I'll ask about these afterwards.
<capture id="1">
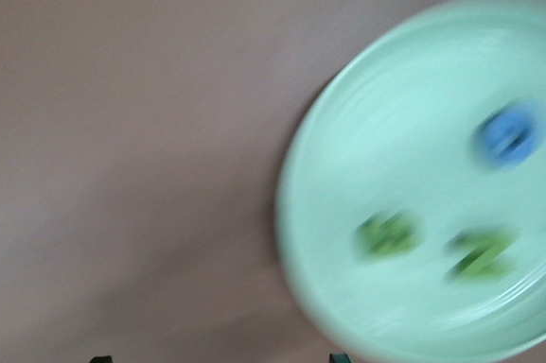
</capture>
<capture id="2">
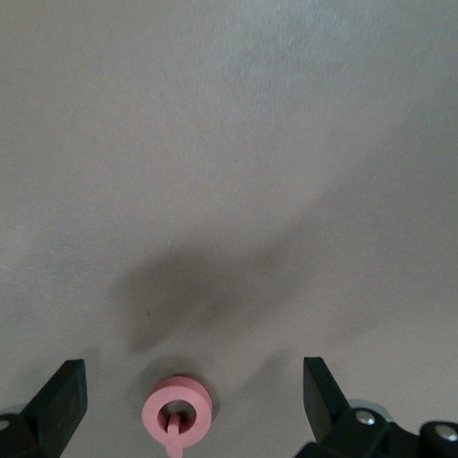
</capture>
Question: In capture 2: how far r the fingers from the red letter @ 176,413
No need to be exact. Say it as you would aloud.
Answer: thirty-eight millimetres

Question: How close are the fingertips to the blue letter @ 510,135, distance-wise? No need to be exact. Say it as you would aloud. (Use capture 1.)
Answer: two hundred millimetres

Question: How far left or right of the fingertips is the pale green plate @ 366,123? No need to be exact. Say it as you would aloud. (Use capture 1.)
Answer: right by eighty millimetres

